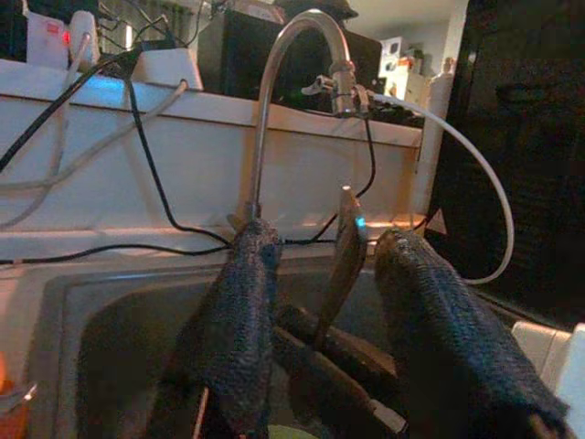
Query: What is the range offset of the point at (x=305, y=149) behind the point at (x=15, y=350)? Use millimeters. Roughly is fine. Spell it out.
Result: Three hundred twenty-one millimetres.
Query: What distance separates the point at (x=79, y=37) from the camera? Use millimeters. Roughly is fine. Spell it out.
Result: Four hundred thirty-two millimetres.
Query: What is the Euclidean distance between the point at (x=79, y=37) and the point at (x=305, y=149)? Use millimeters. Roughly is fine. Spell it out.
Result: Three hundred forty-nine millimetres.
Query: What distance separates the point at (x=81, y=321) from the camera? Use millimeters. Roughly is fine. Spell it out.
Result: Three hundred sixty-four millimetres.
